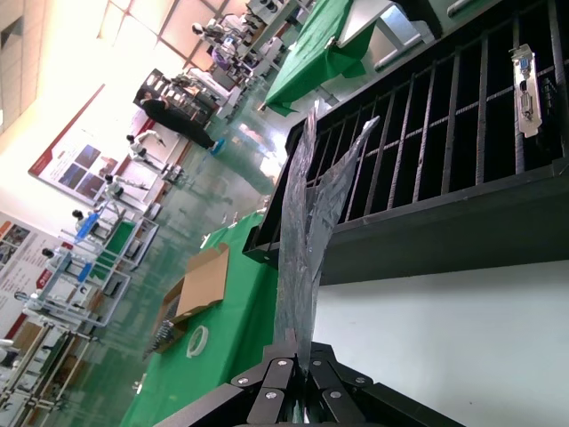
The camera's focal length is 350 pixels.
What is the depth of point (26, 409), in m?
5.18
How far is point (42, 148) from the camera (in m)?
6.87
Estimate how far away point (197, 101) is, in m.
6.91
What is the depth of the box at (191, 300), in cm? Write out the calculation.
Actual size ≈ 43.8 cm
Edges: (158, 352), (228, 245)
Apparent size = √((228 - 158)² + (352 - 245)²) = 128 px
Distance from the camera = focal length × actual size / apparent size = 350 × 43.8 / 128 = 119.8 cm
